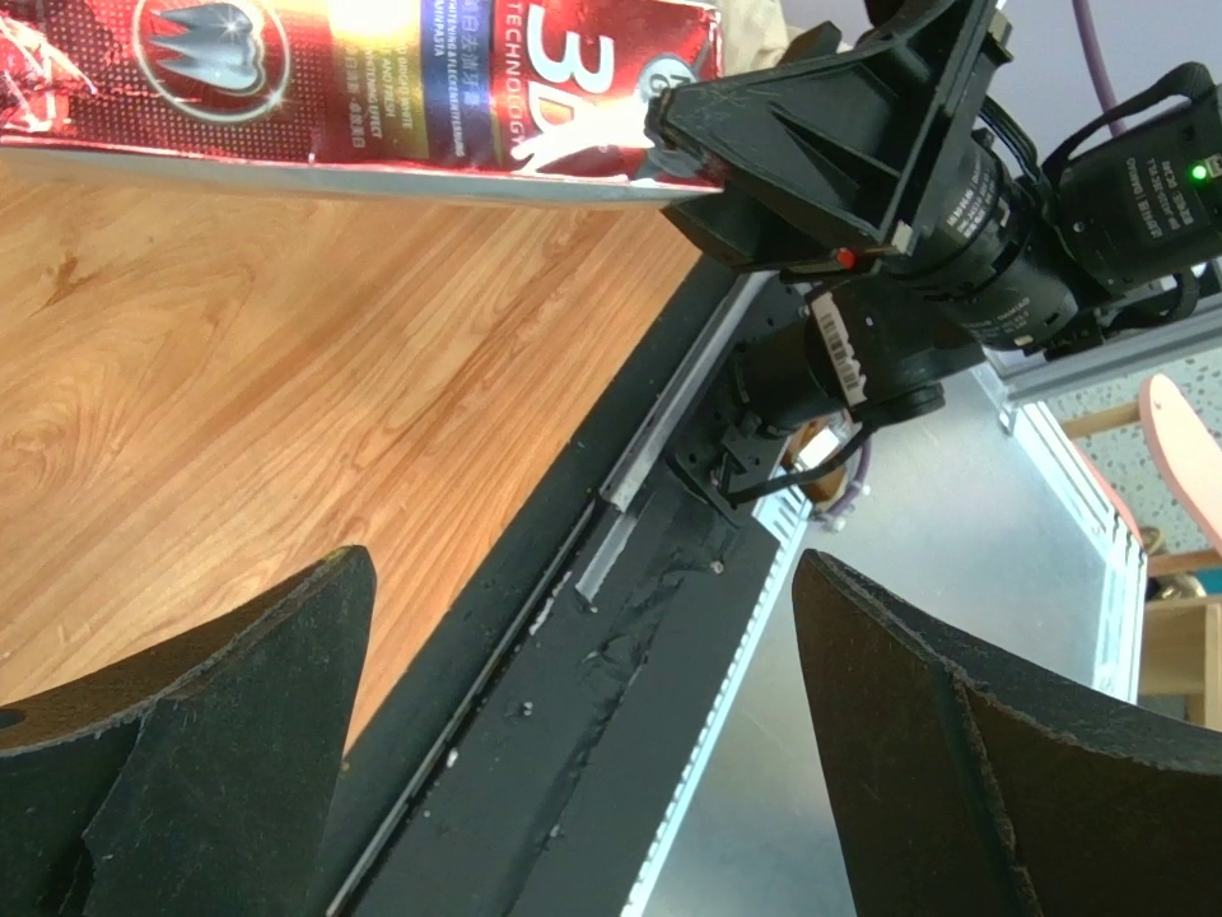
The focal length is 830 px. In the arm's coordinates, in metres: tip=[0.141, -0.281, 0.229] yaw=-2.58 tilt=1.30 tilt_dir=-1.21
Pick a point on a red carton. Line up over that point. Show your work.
Red carton: pixel (334, 85)
Spot straight below the gripper: (248, 677)
Error right in the picture ≈ -0.043 m, after correcting for the viewing angle (in raw pixels, the point is right of the landing spot)
Error up in the picture ≈ 0.132 m
Picture right, in the arm's axes = (cos(yaw), sin(yaw)) = (cos(-2.58), sin(-2.58)) = (-0.846, -0.533)
Picture up, in the arm's axes = (-sin(yaw), cos(yaw)) = (0.533, -0.846)
Move = error right × picture right + error up × picture up = -0.043 × (-0.846, -0.533) + 0.132 × (0.533, -0.846) = (0.107, -0.089) m
Goal = tip + move = (0.141, -0.281) + (0.107, -0.089) = (0.248, -0.370) m
Length of the move = √(0.107² + (-0.089)²) = 0.139 m
Lined up to begin with (within 0.02 m)? 0.139 ≥ 0.02, so no
